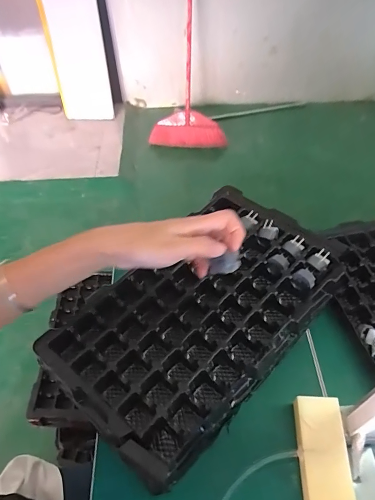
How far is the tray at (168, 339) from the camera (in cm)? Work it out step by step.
Endpoints: (98, 432), (323, 238)
True size: about 36.9 cm
Size in the image = sqrt((323 - 98)^2 + (432 - 238)^2) = 297 px
Focal length: about 360 px
Distance = focal length * true size / size in the image = 360 * 36.9 / 297 = 44.7 cm
